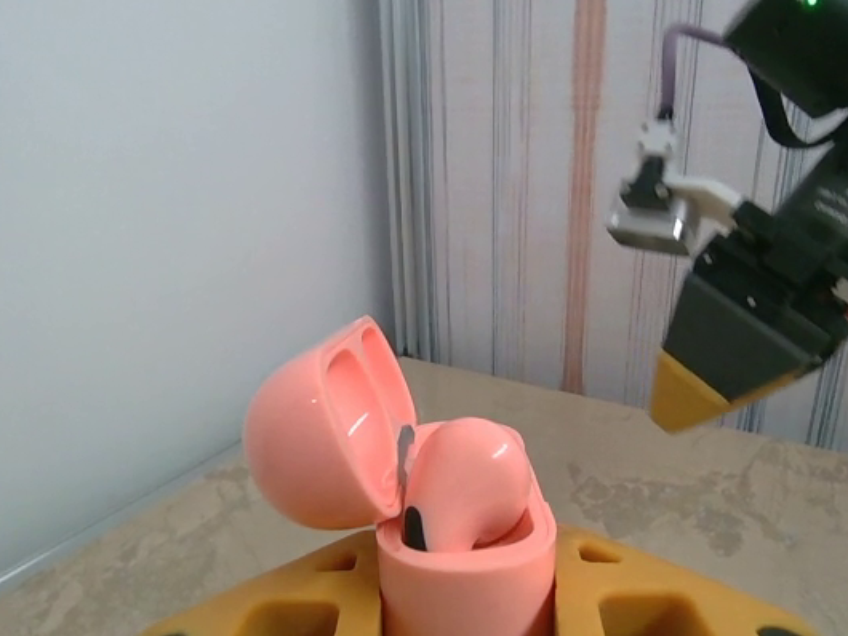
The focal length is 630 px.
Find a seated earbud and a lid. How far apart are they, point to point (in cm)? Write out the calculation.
Seated earbud: at (471, 478), depth ≈ 7.3 cm
Lid: at (325, 422), depth ≈ 6.6 cm
Difference across the image ≈ 1.7 cm
Depth difference = 7.3 − 6.6 = 0.7 cm
Total distance = √(difference across the image² + depth difference²) = √(1.7² + 0.7²) = 1.8 cm
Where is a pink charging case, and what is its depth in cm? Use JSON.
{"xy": [468, 614], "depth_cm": 6.5}
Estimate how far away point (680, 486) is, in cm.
58.1
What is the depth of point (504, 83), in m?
0.769
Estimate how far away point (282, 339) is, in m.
0.814
